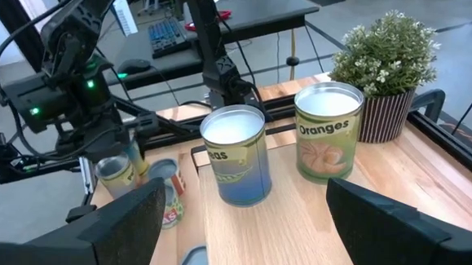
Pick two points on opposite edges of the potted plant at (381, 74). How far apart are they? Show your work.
True span ≈ 14.9 cm
Edge pixels: (343, 51), (413, 95)
Apparent span = sqrt((413 - 343)^2 + (95 - 51)^2) = 83 px
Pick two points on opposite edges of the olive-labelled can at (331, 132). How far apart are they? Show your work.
True span ≈ 6.3 cm
Edge pixels: (297, 132), (358, 132)
Apparent span = 358 - 297 = 61 px
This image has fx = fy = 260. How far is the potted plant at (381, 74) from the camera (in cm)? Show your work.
Depth = focal length * true span / apparent span = 260 * 14.9 / 83 = 46.7 cm
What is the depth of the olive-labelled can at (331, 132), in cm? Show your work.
Depth = focal length * true span / apparent span = 260 * 6.3 / 61 = 26.9 cm
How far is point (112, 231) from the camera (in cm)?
6.5
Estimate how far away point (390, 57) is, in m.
0.445
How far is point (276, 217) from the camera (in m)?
0.291
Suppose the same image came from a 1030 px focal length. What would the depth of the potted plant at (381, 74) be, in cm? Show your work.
Depth = focal length * true span / apparent span = 1030 * 14.9 / 83 = 184.9 cm
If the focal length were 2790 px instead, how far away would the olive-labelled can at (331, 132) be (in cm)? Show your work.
Depth = focal length * true span / apparent span = 2790 * 6.3 / 61 = 288.1 cm
